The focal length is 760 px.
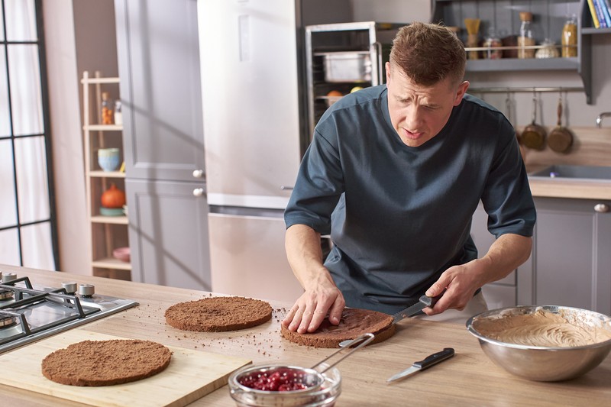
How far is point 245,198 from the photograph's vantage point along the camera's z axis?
4.07 meters

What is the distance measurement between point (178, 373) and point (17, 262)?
3684mm

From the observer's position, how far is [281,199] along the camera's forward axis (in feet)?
12.9

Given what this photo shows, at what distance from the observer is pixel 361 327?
1.73 metres

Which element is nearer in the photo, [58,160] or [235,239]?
[235,239]

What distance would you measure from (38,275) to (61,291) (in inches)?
12.7

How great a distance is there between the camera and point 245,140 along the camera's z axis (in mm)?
4004

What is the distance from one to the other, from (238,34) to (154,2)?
0.61 metres

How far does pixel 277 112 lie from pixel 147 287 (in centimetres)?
186

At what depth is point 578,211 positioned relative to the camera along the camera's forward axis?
333 cm

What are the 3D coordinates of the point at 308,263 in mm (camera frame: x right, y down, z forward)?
(9, 151, 1897)

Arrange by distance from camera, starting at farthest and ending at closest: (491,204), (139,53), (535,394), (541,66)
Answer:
(139,53) > (541,66) > (491,204) > (535,394)

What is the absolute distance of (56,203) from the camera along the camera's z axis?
16.4 ft

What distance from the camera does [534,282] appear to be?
3.46 metres

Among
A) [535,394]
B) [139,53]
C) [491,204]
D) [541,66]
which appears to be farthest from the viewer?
[139,53]

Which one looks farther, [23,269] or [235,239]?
[235,239]

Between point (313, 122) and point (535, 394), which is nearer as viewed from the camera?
point (535, 394)

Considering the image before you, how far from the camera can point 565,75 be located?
3848 mm

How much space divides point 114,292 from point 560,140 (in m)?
2.59

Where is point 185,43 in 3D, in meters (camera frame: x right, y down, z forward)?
(-0.66, -0.88, 4.17)

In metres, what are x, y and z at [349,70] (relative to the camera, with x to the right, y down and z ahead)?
(0.22, -0.66, 3.79)

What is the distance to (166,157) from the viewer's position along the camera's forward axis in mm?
4332

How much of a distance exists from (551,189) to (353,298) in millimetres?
1535
